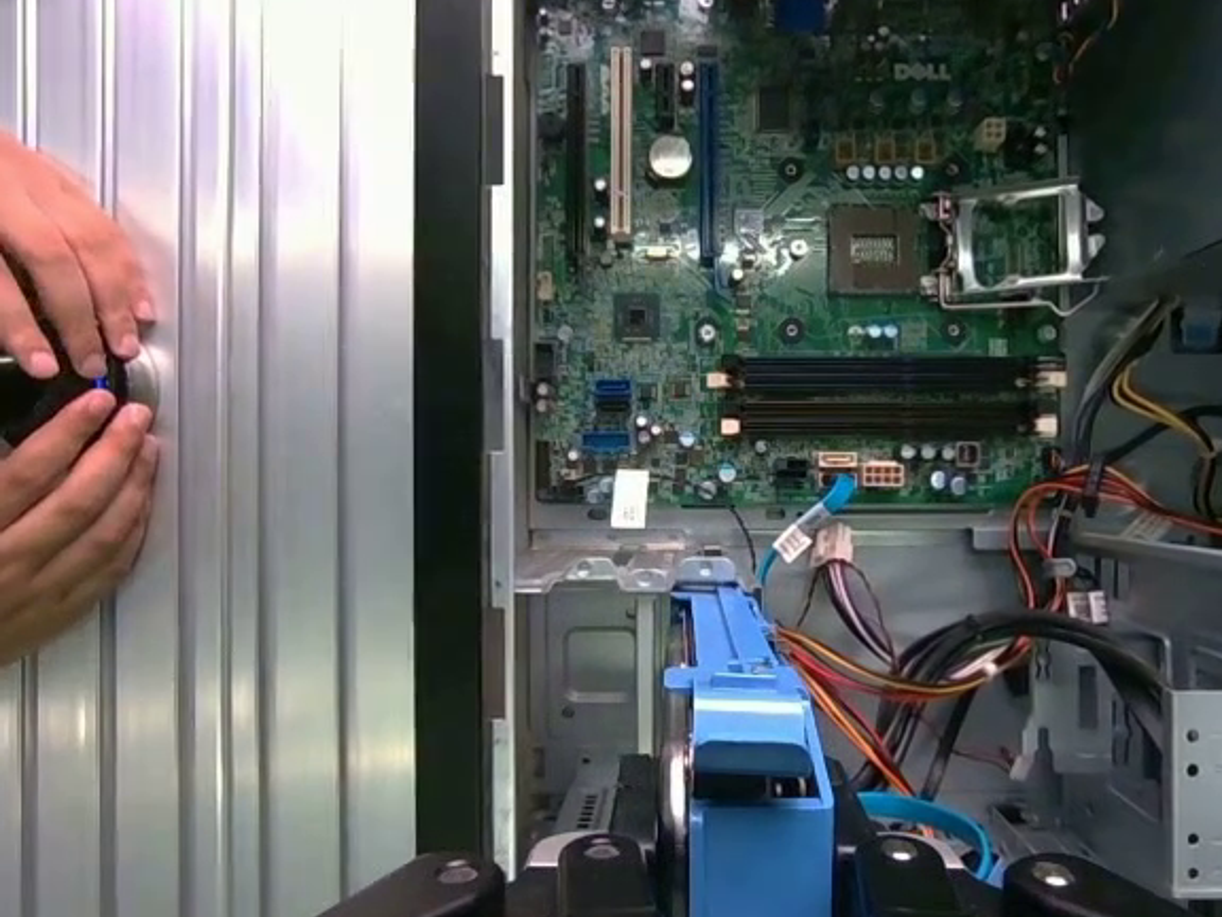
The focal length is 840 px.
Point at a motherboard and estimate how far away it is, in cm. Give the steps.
Position in the image: (747, 340)
Edge pixels: (795, 503), (799, 15)
Apparent span = sqrt((799 - 795)^2 + (503 - 15)^2) = 488 px
Actual span: about 22.6 cm
Distance from the camera = focal length * actual span / apparent span = 840 * 22.6 / 488 = 38.9 cm
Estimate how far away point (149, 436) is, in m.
0.405
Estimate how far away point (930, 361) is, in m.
0.380
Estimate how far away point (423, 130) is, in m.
0.232
